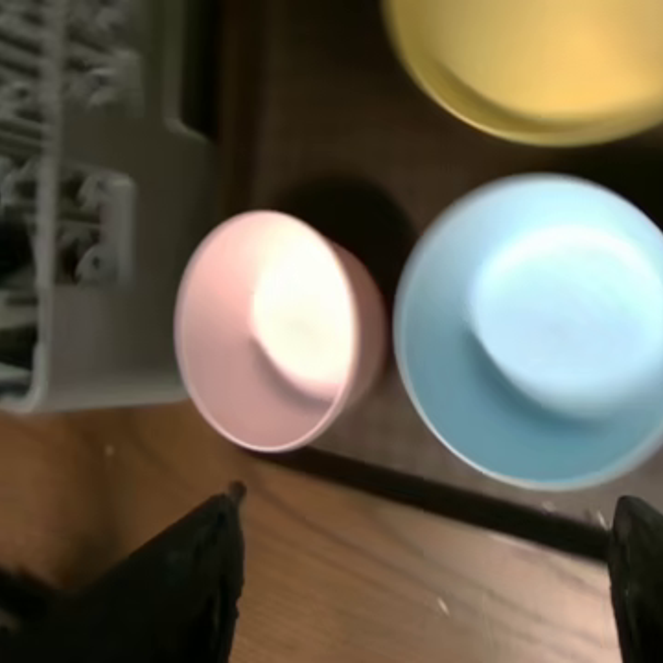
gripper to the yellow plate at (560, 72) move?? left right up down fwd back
Right: 0.063 m, up: 0.065 m and forward: 0.221 m
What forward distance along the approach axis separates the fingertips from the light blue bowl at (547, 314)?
0.179 m
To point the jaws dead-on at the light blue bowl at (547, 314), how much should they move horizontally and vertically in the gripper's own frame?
Right: 0.058 m and down: 0.036 m
